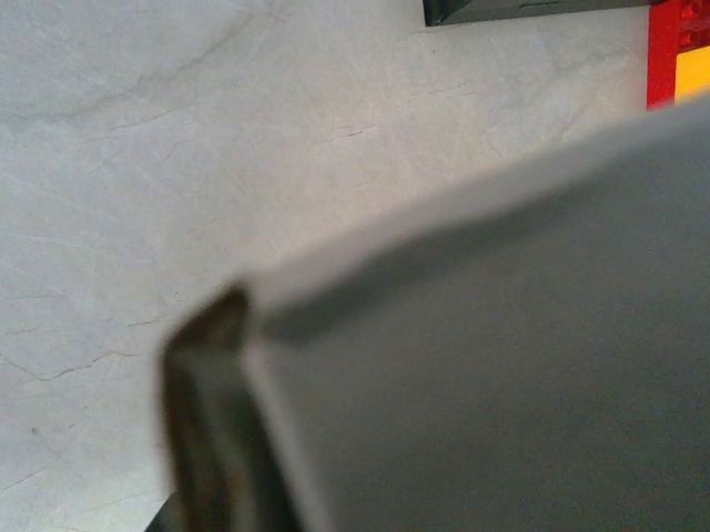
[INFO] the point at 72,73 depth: 7.7 in
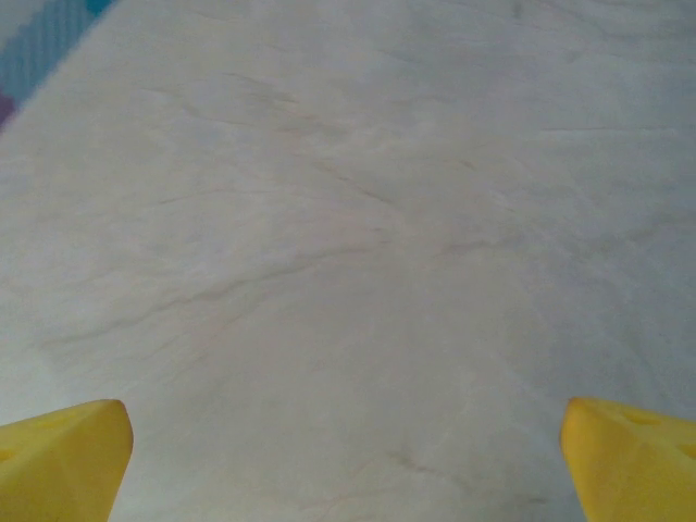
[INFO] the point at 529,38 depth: 8.6 in
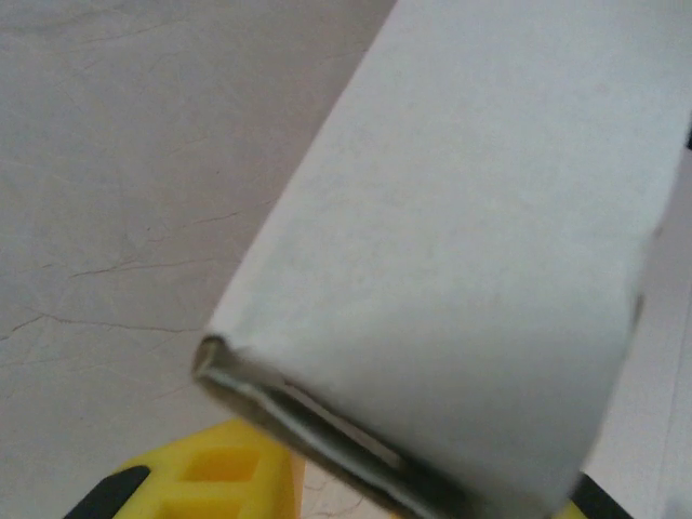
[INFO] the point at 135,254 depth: 6.1 in
